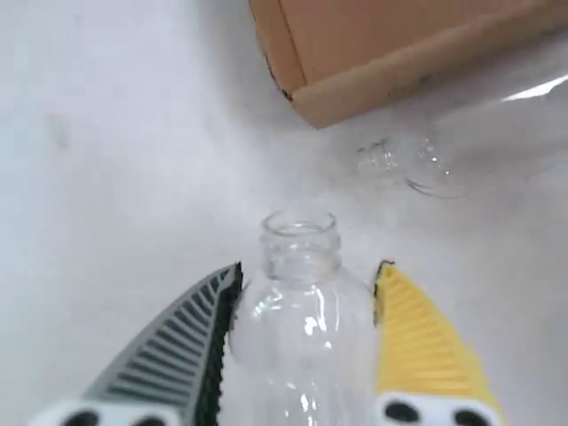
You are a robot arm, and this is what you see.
Give me the range from the camera to pixel (132, 242). Answer: 0.214m.
Work out how far pixel (259, 159) is from the camera's viewpoint. Answer: 0.192m.
Say the depth of pixel (276, 255). Answer: 0.112m.
Depth estimate for pixel (434, 135), please. Answer: 0.170m.
What's nearer the camera in this picture, pixel (43, 202) or pixel (378, 100)? Answer: Pixel (378, 100).
How far into the scene is pixel (453, 177), counting from the camera? Answer: 0.168m.
